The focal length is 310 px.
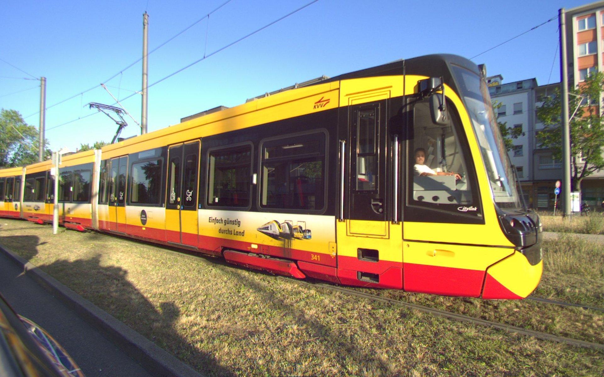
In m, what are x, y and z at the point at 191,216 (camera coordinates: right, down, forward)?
(-2.37, 0.64, 7.01)

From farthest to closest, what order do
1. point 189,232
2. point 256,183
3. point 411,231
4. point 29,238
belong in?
point 29,238
point 189,232
point 256,183
point 411,231

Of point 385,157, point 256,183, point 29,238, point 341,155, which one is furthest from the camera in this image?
point 29,238

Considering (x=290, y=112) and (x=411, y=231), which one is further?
(x=290, y=112)

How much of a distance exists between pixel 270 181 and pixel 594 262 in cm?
771

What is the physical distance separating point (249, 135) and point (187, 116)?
3076 millimetres

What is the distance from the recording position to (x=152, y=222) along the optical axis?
8328 millimetres

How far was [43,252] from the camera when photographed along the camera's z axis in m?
8.08

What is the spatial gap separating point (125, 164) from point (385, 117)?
862cm

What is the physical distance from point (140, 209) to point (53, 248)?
8.54ft

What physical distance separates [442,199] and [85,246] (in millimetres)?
9528

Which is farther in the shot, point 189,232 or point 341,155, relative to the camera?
point 189,232

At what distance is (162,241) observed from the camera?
8158 mm

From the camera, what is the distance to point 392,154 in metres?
4.04

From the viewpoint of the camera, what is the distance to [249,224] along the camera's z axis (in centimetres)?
566

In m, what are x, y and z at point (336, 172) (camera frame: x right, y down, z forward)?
(0.57, -0.20, 4.59)

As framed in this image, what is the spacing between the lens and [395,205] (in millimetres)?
4007

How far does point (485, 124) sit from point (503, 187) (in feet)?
3.55

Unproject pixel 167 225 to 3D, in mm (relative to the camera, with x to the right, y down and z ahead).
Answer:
(-3233, 924, 7809)

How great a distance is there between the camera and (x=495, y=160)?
5114 mm

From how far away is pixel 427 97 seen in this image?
3.91 meters

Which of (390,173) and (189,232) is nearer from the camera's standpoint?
(390,173)

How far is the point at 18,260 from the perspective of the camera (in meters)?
6.79
